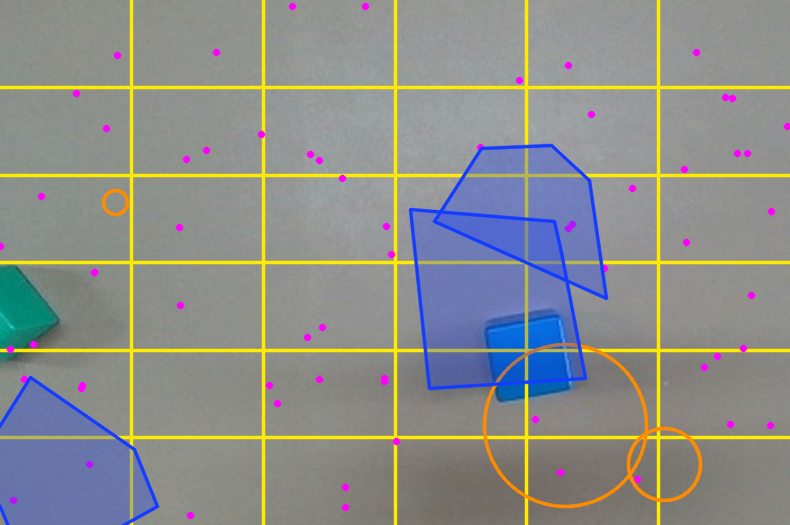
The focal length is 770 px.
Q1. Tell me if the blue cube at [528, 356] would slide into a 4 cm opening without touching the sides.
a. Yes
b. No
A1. b. No

